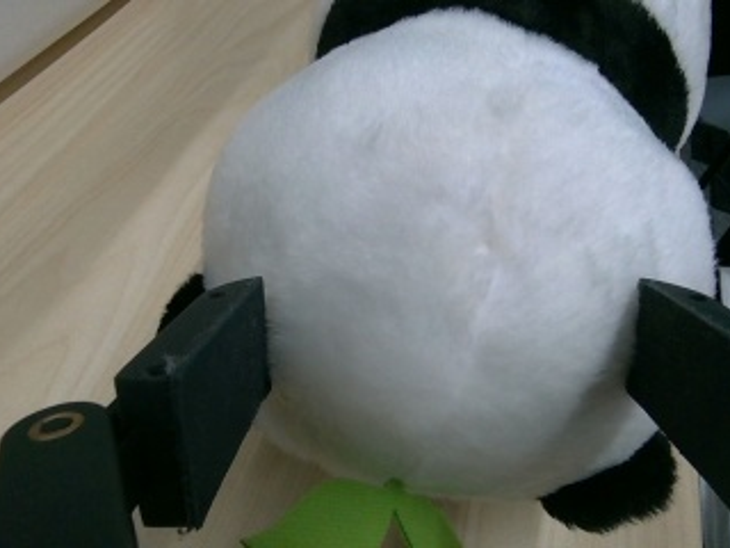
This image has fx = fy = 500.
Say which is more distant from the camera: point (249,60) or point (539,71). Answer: Point (249,60)
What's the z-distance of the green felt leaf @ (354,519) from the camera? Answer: 10.1 cm
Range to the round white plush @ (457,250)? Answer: 9.1 cm
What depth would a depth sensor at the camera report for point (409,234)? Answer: 9.3 cm
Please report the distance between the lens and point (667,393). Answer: 7.7 cm
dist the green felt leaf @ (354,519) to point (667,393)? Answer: 6.4 cm
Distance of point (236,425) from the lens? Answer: 8.0 cm
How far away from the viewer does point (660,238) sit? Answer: 8.4 cm
